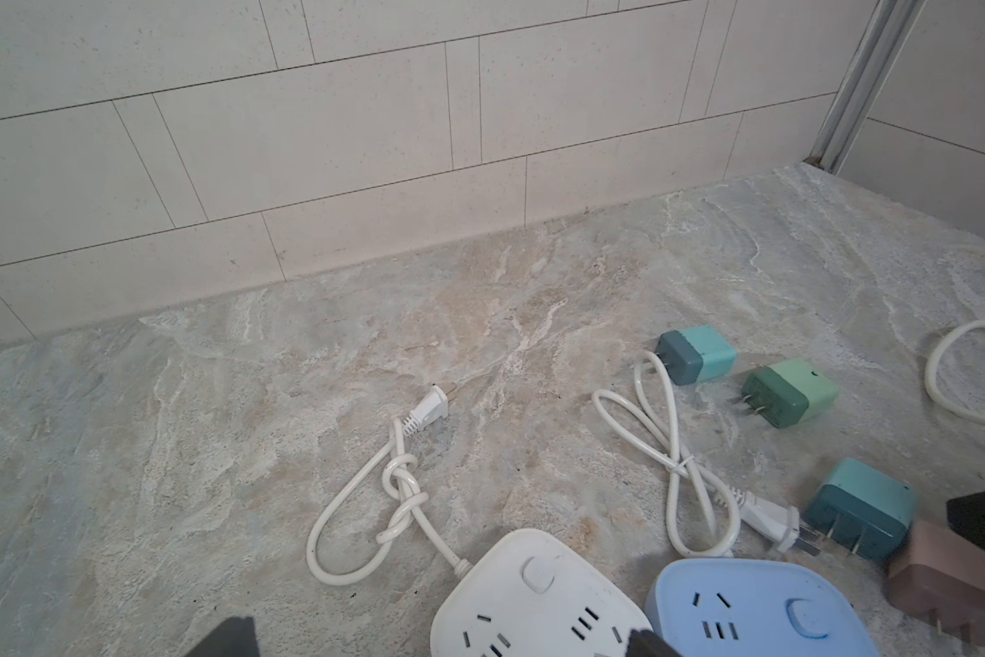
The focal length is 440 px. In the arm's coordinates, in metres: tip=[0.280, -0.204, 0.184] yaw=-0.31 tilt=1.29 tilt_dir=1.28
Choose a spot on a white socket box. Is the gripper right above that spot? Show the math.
White socket box: at (533, 636)
Where the gripper would land: below the image
Gap right in the image ≈ 0.039 m
Gap up in the image ≈ 0.049 m
Image right, in the arm's axes = (cos(yaw), sin(yaw)) = (cos(-0.31), sin(-0.31)) = (0.952, -0.305)
Image up, in the arm's axes = (-sin(yaw), cos(yaw)) = (0.305, 0.952)
Move = gap right · image right + gap up · image up = 0.039 · (0.952, -0.305) + 0.049 · (0.305, 0.952) = (0.052, 0.035) m
Goal = tip + move = (0.280, -0.204) + (0.052, 0.035) = (0.332, -0.169) m
Length of the move = √(0.052² + 0.035²) = 0.063 m
Lined up (within 0.02 m)? 0.063 ≥ 0.02, so no
